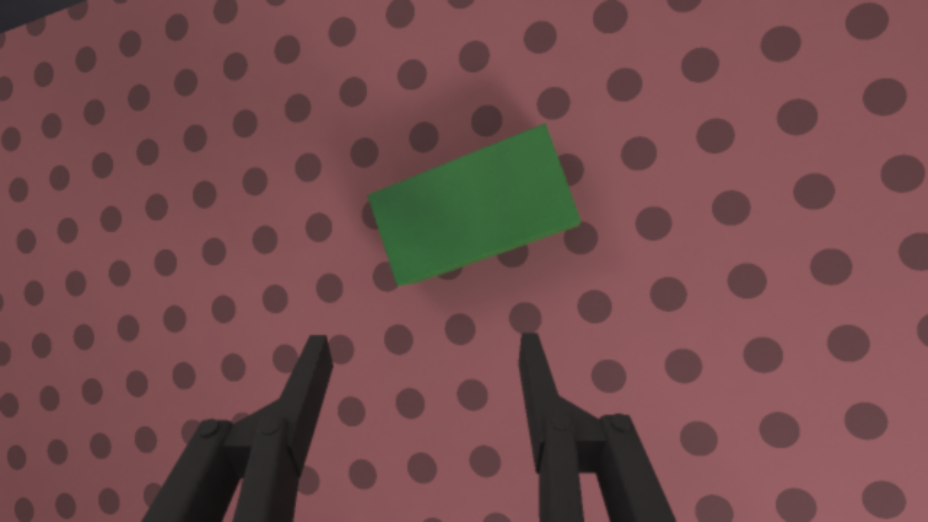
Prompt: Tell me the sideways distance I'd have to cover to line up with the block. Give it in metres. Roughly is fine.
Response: The lateral move that lines the hand up with the block is 0.02 m to the right.

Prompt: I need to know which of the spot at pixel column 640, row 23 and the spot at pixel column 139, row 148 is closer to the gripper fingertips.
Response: Between the spot at pixel column 640, row 23 and the spot at pixel column 139, row 148, my fingertips are closest to the spot at pixel column 640, row 23.

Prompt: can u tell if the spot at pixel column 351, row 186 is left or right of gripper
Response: For alignment with the spot at pixel column 351, row 186, the direction of travel is left.

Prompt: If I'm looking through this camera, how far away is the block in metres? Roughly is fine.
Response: Relative to the camera, the block sits at a depth of 0.19 m.

